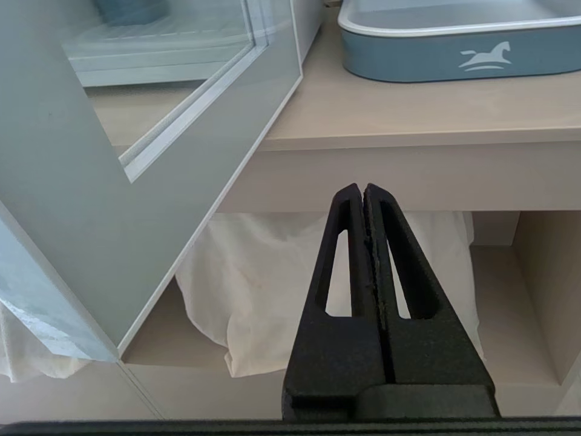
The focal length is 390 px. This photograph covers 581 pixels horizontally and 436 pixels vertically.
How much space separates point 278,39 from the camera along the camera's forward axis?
40.7cm

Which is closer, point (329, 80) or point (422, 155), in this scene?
point (422, 155)

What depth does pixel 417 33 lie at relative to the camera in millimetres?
422

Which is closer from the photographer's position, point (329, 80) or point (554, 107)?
point (554, 107)

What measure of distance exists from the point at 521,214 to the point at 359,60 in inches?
21.62

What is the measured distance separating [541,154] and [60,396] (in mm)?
1103

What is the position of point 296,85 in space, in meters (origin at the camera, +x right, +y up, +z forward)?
(0.008, 0.159, 0.469)

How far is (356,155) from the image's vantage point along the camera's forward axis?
0.40 m

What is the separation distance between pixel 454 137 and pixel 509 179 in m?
0.08

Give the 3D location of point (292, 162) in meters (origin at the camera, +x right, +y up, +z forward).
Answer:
(0.003, 0.059, 0.415)

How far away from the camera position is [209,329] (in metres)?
0.78

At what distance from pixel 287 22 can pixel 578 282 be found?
0.57 metres

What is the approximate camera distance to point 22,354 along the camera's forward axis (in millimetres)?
853

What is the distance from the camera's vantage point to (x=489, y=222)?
82.7 centimetres

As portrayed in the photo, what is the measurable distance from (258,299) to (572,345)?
0.53m

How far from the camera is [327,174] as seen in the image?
41.7 cm

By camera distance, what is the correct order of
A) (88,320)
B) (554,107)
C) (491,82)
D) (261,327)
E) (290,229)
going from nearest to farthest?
(88,320), (554,107), (491,82), (290,229), (261,327)

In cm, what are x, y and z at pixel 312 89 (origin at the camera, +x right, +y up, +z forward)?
(2.8, 15.7, 48.0)

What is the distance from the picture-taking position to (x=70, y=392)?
93.9 centimetres

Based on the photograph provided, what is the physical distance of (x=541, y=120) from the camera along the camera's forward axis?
0.35 meters

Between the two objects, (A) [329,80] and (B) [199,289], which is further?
(B) [199,289]

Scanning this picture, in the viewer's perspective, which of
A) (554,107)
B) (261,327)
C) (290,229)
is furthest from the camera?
(261,327)

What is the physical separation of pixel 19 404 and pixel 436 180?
1.17 metres
